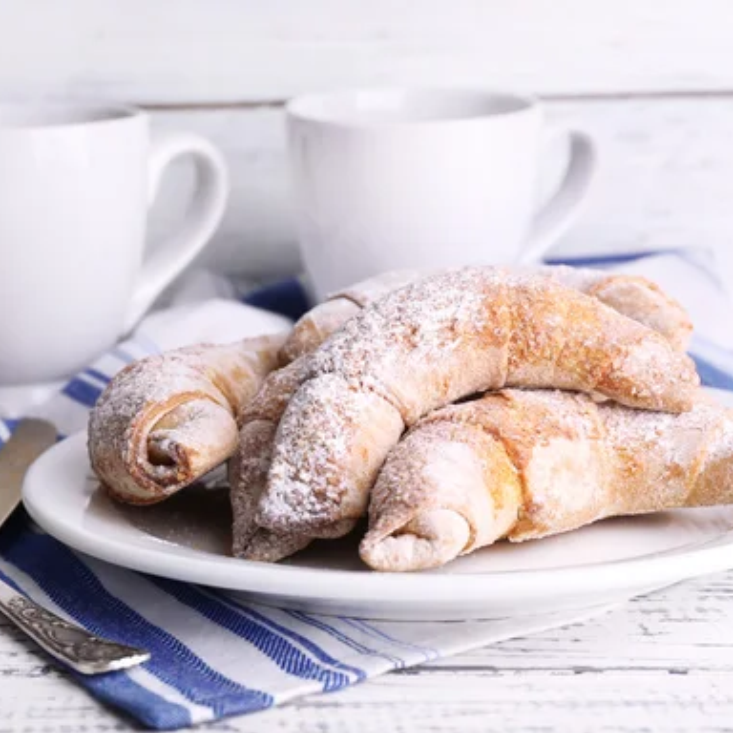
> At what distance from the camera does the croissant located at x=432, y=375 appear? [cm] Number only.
63
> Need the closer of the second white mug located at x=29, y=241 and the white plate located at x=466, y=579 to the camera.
white plate
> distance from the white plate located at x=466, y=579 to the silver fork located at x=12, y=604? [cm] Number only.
14
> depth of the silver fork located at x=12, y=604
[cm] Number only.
62
